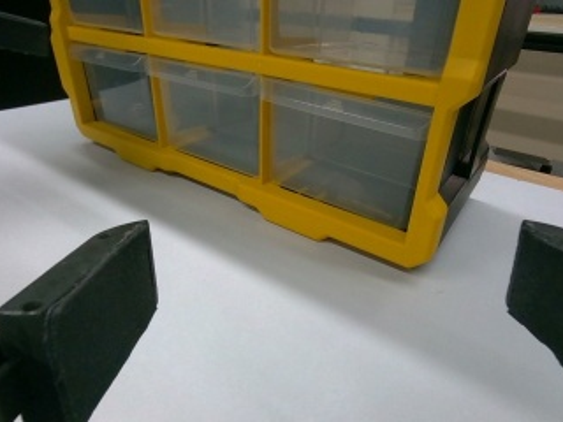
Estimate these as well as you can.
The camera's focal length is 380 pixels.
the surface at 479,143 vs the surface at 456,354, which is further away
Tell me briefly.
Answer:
The surface at 479,143 sits farther back.
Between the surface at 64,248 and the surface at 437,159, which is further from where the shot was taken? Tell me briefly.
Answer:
That's the surface at 64,248.
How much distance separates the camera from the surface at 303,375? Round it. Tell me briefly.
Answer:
About 0.18 meters from the camera.
